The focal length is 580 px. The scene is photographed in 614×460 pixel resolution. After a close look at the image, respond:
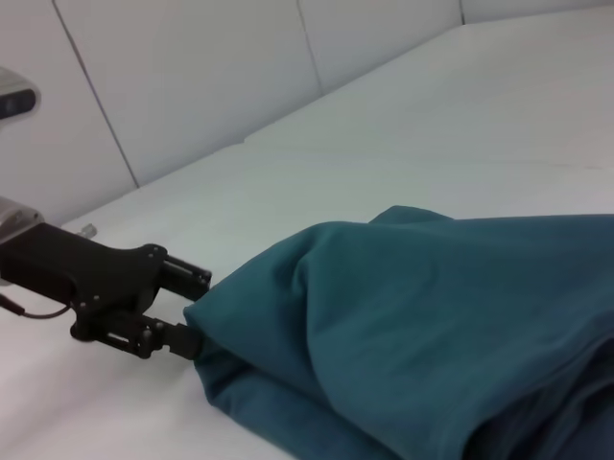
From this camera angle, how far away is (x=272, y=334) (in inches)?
13.14

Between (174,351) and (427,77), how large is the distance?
0.714 metres

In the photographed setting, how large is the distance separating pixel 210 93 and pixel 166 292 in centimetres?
50.4

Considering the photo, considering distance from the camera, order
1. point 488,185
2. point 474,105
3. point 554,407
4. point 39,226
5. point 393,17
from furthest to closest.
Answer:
point 393,17 > point 474,105 > point 488,185 > point 39,226 > point 554,407

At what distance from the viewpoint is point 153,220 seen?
72.9cm

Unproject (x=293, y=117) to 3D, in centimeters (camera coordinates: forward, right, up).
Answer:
(99.7, -3.3, 19.7)

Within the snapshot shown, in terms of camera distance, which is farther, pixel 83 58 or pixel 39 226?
pixel 83 58

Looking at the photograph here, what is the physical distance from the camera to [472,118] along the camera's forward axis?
0.705m

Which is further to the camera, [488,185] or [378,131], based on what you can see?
[378,131]

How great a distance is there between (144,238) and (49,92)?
285 millimetres

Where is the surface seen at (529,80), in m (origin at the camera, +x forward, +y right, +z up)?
(0.765, 0.283, 0.197)

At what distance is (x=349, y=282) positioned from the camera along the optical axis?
32.8 centimetres

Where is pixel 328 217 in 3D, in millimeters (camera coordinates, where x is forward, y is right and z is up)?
(574, 16, 15)

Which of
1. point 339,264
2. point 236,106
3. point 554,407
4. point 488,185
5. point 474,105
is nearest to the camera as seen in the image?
point 554,407

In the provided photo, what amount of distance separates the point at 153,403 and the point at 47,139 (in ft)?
1.834

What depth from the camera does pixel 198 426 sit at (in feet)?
1.164

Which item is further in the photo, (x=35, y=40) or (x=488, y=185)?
(x=35, y=40)

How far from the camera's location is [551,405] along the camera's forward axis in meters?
0.249

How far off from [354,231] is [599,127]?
34.4 centimetres

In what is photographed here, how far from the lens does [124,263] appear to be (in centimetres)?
41.3

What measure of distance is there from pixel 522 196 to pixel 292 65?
2.092 feet

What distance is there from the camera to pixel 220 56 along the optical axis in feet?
3.096

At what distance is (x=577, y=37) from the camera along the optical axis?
877mm
